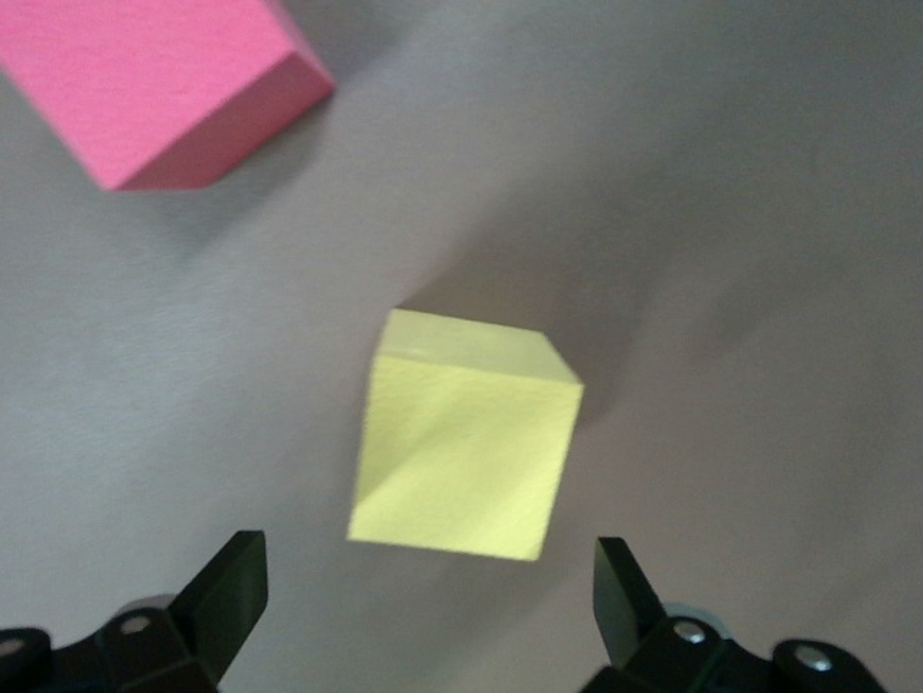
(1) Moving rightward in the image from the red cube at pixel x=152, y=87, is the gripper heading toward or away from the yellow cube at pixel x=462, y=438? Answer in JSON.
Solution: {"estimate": "toward"}
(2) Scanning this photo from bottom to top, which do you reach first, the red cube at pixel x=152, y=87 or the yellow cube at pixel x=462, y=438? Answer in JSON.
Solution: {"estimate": "the yellow cube"}
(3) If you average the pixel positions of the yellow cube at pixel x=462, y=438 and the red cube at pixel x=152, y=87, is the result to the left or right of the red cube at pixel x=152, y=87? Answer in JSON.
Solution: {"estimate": "right"}
